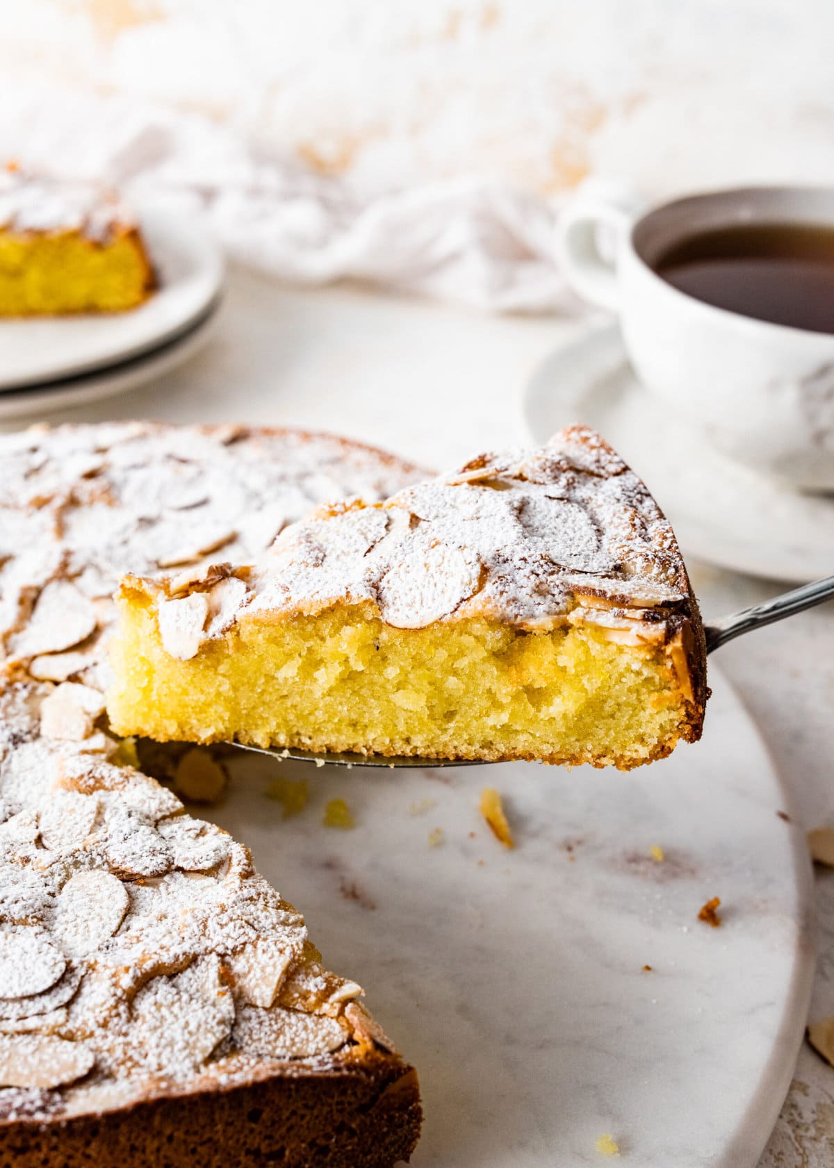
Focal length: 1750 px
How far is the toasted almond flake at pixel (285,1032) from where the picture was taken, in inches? 11.2
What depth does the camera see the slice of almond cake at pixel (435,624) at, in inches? 12.6
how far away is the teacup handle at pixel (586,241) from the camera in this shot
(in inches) 19.0
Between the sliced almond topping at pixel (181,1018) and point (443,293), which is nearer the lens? sliced almond topping at pixel (181,1018)
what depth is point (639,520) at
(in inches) 13.5
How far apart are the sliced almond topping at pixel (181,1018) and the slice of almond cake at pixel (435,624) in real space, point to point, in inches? 3.3
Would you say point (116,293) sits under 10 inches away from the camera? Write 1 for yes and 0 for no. 0
